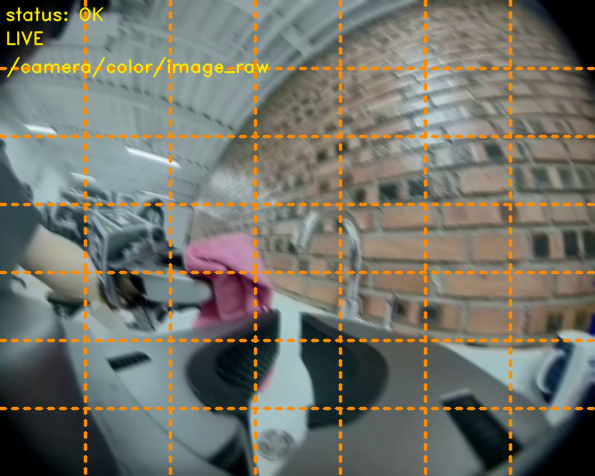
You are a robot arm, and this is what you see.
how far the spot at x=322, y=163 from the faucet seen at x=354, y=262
I get 35.3 cm.
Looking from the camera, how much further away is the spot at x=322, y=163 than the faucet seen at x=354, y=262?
Something like 20.3 cm.
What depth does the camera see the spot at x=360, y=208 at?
I'd estimate 35.1 cm.
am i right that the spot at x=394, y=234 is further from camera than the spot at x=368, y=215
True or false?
false
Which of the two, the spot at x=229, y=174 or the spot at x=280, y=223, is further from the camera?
The spot at x=229, y=174 is more distant.
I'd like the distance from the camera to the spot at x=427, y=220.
Depth: 24.1 cm.
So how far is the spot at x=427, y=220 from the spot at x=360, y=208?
That's roughly 15.2 cm.
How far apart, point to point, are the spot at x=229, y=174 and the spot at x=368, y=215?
They're about 137.4 cm apart.
